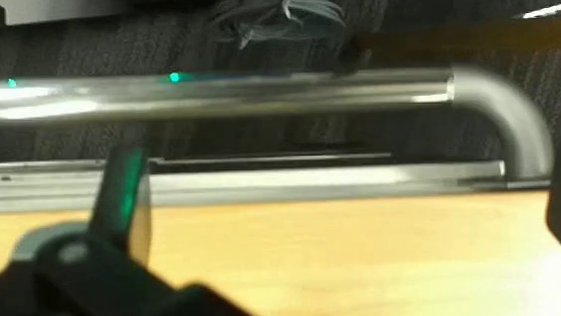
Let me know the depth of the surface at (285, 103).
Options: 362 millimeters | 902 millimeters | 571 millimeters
362 millimeters
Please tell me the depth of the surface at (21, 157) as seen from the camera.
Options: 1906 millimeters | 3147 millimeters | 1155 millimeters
1155 millimeters
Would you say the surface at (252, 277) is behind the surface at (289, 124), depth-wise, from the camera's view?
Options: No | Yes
No
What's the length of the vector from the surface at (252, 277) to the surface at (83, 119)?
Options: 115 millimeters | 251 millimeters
115 millimeters
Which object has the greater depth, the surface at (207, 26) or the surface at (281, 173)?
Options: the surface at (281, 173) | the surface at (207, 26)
the surface at (207, 26)
